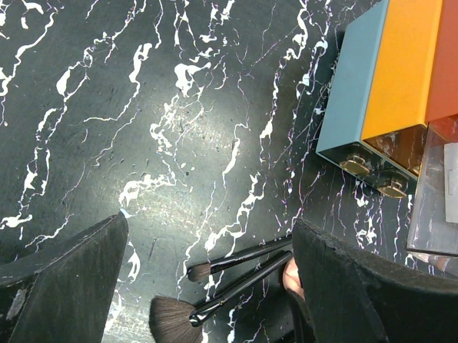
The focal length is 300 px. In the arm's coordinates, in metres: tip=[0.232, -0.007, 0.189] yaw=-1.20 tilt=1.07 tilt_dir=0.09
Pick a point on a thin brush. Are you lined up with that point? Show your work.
Thin brush: pixel (176, 321)
Going straight down, the gripper lands at: (133, 223)
Error right in the image ≈ 0.044 m
Error up in the image ≈ -0.099 m
Image right, in the arm's axes = (cos(yaw), sin(yaw)) = (cos(-1.20), sin(-1.20)) = (0.362, -0.932)
Image up, in the arm's axes = (-sin(yaw), cos(yaw)) = (0.932, 0.362)
Move = error right × image right + error up × image up = 0.044 × (0.362, -0.932) + (-0.099) × (0.932, 0.362) = (-0.076, -0.077) m
Target = tip + move = (0.232, -0.007) + (-0.076, -0.077) = (0.156, -0.084) m
Length of the move = √((-0.076)² + (-0.077)²) = 0.108 m
Lined up (within 0.02 m)? 0.108 ≥ 0.02, so no
